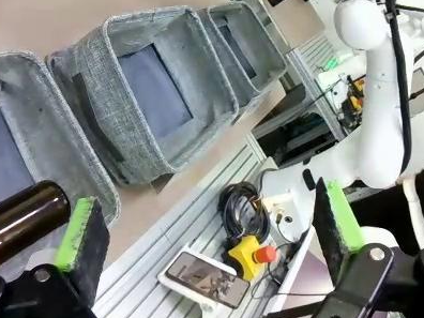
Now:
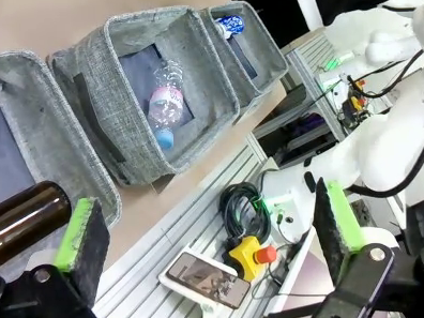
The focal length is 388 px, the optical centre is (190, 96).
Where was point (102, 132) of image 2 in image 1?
[101, 131]
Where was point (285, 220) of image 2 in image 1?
[284, 219]
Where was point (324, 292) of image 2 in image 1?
[324, 292]
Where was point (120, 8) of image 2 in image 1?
[119, 8]
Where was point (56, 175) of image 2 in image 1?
[55, 174]
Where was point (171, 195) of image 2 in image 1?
[171, 194]
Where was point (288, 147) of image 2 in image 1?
[288, 146]
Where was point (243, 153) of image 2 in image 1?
[242, 153]
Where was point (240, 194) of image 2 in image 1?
[239, 193]
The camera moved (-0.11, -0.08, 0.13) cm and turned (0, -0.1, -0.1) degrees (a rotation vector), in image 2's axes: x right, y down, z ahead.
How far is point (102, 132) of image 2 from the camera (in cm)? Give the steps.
In image 1: (101, 131)
Lens distortion: small
With the camera's turn undone = (101, 131) rotated by (0, 0.1, 0.1) degrees = (102, 131)
Disparity in y = 131 - 132 = -1 px, too small to triangulate
Depth by eye ~ 48.6 cm
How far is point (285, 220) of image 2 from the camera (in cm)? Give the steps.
In image 1: (284, 219)
Lens distortion: too large to triangulate
Depth by eye ~ 98.5 cm
